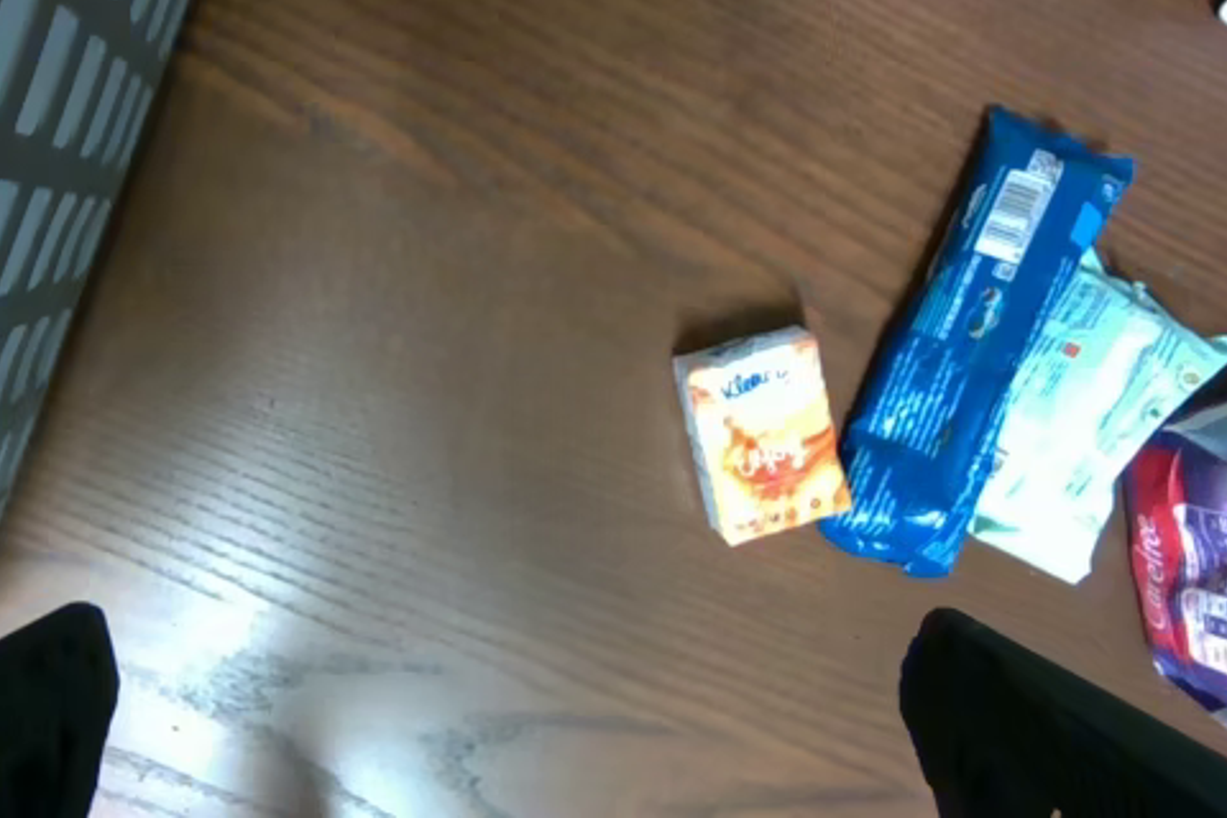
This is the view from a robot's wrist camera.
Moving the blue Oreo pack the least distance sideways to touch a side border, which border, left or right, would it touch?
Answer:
right
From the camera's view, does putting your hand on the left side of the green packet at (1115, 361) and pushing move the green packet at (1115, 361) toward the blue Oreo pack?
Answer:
no
